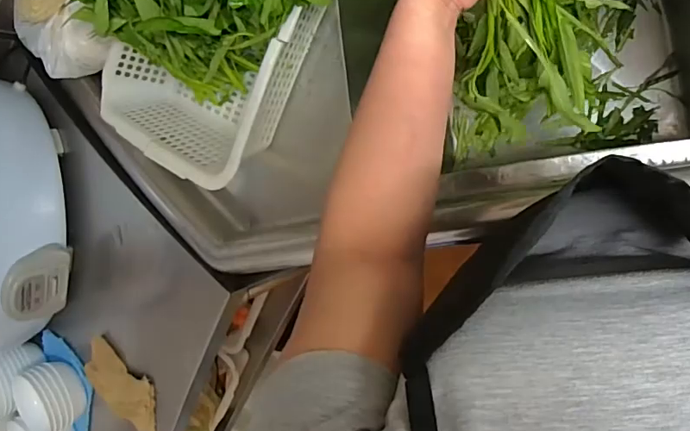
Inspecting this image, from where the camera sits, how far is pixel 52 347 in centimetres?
83.4

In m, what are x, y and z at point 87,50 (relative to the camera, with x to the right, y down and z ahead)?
(-0.358, -0.215, 0.627)

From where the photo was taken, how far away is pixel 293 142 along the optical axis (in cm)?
60.9

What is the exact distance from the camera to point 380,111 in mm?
374

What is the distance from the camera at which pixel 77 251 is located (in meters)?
0.774

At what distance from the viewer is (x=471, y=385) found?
0.689ft

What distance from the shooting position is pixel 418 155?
0.371 metres

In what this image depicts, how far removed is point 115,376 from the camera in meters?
0.697

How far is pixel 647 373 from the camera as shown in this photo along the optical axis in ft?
0.614

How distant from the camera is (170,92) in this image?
678mm
